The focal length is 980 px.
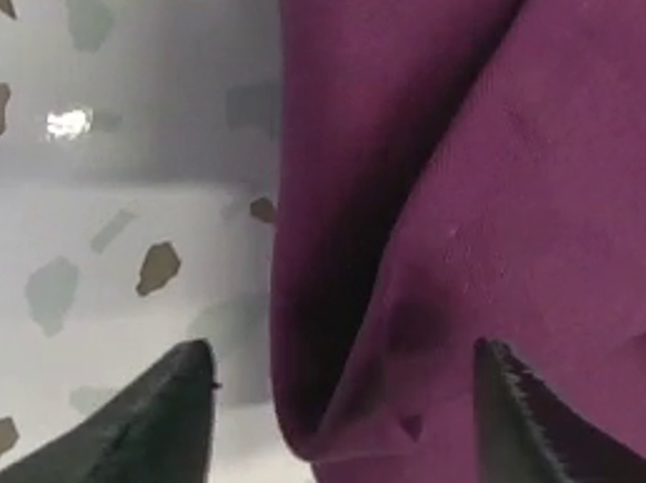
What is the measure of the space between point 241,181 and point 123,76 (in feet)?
0.113

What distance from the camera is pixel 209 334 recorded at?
219mm

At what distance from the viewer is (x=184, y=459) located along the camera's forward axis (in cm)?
12.7

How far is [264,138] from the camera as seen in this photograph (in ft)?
0.669

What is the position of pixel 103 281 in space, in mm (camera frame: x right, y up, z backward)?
(-44, -8, -202)

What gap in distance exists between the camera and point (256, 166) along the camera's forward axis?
0.206 meters

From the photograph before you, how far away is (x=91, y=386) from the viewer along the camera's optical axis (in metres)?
0.212

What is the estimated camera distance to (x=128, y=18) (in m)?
0.180

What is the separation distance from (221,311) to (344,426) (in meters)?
0.051

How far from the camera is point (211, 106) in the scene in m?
0.195

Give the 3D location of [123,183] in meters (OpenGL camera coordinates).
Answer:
(-0.039, 0.011, -0.194)

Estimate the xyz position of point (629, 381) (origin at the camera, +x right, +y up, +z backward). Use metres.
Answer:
(0.068, -0.031, -0.214)

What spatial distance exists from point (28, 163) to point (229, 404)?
7.7cm

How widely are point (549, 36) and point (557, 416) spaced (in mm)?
93

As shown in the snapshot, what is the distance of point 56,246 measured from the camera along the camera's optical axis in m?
0.194

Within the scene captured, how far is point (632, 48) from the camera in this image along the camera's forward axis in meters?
0.187

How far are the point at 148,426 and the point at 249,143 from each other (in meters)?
0.102
